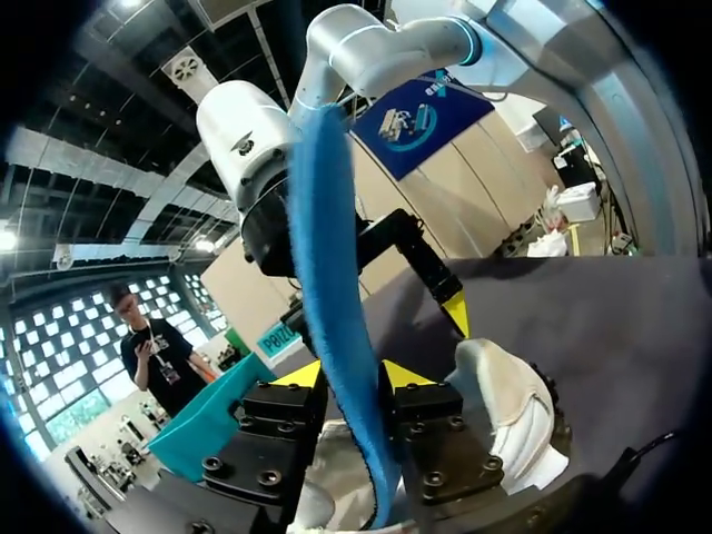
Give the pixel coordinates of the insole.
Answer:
(335,279)

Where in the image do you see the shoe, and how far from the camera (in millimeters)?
(506, 402), 73 millimeters

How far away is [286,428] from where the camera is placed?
0.214 ft

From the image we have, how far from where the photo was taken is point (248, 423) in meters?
0.066

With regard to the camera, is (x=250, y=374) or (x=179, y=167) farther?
(x=179, y=167)

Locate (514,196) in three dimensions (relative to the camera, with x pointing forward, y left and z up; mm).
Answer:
(2022, -1744, 830)

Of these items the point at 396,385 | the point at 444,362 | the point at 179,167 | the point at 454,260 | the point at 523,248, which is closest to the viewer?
the point at 396,385

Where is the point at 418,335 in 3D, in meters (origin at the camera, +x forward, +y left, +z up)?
(0.410, -0.119, -0.115)

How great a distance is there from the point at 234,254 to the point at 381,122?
1.974 meters

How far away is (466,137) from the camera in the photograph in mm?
1917

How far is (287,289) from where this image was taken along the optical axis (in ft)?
7.771

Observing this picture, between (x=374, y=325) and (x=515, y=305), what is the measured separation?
0.409 m

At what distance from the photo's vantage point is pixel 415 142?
1.596 meters

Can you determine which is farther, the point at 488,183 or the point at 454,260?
the point at 488,183

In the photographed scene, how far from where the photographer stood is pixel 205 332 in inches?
239.15

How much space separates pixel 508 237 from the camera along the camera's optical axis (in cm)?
209.9

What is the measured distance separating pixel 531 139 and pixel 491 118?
0.533 metres

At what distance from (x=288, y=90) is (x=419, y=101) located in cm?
455.9

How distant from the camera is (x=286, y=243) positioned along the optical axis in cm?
11.8
